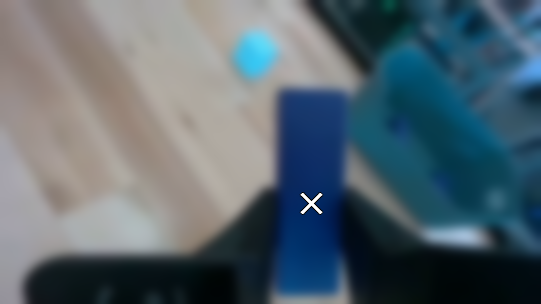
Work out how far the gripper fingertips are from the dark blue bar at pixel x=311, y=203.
17 mm

